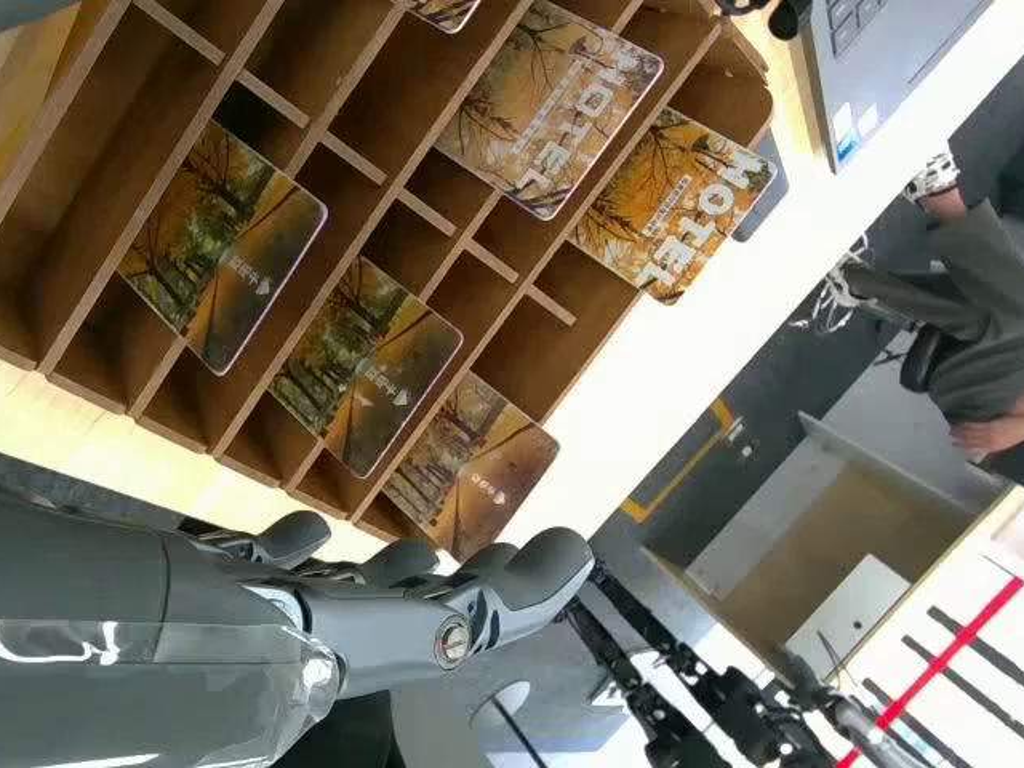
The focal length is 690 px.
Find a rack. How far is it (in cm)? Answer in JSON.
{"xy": [336, 80], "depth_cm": 17.9}
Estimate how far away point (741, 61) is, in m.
0.207
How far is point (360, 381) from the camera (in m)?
0.207
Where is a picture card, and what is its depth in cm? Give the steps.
Pixel: (237, 220)
Edge pixels: (168, 323), (272, 165)
Span in the image = √((272 - 168)² + (323 - 165)²) = 189 px
Real span ≈ 5.2 cm
Depth = focal length · real span / span in the image = 690 · 5.2 / 189 = 19.0 cm
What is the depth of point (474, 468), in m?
0.229
